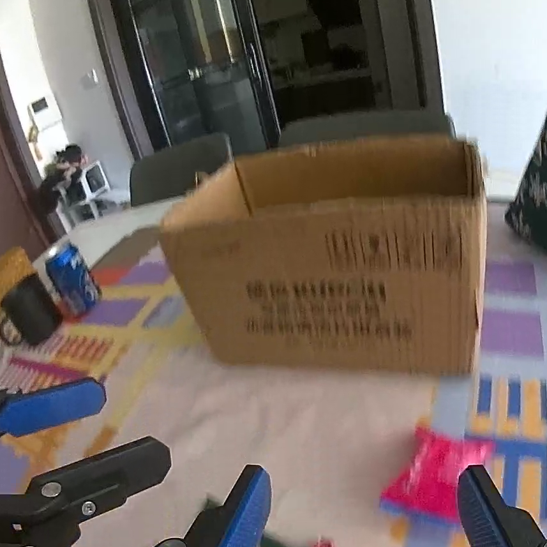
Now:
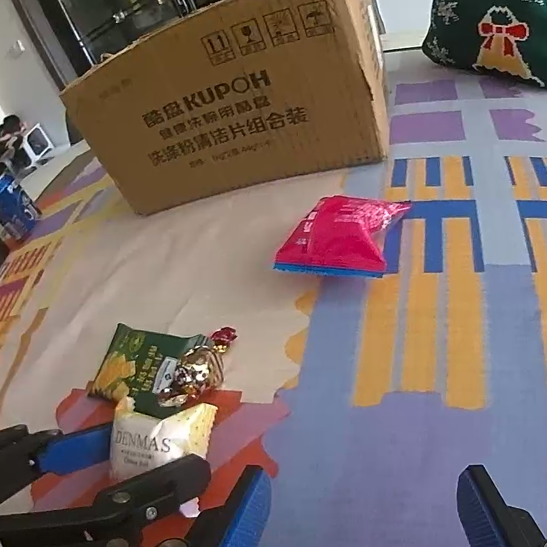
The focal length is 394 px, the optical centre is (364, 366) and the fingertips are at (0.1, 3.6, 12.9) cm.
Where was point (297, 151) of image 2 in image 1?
[394, 355]
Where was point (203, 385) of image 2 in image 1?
out of view
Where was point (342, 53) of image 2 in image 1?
[462, 289]
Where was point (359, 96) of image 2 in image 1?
[466, 327]
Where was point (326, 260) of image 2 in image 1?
[424, 506]
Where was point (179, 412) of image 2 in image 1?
out of view
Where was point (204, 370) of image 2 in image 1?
out of view
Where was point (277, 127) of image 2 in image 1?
[382, 336]
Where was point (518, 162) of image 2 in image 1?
out of view
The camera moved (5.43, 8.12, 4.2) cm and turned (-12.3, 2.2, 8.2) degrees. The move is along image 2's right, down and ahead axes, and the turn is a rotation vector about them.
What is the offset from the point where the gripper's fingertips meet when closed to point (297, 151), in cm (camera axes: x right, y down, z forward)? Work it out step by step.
Match in image 1: (394, 355)
Lens distortion: too large to triangulate
Depth ~ 25.0 cm
Right of the camera ~ -4.8 cm
Down from the camera ~ -15.4 cm
From the fingertips = (right, down, depth) - fingertips = (-4.8, -15.4, 25.0) - (0.1, 3.6, 12.9) = (-4.9, -19.0, 12.1) cm
Between the fingers? no
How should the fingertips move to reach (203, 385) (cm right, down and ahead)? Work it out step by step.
Match in image 1: out of view, so can't triangulate
Depth ~ 17.6 cm
Right of the camera ~ -7.6 cm
Down from the camera ~ 0.9 cm
From the fingertips = (right, down, depth) - fingertips = (-7.6, 0.9, 17.6) - (0.1, 3.6, 12.9) = (-7.7, -2.7, 4.7) cm
Between the fingers? no
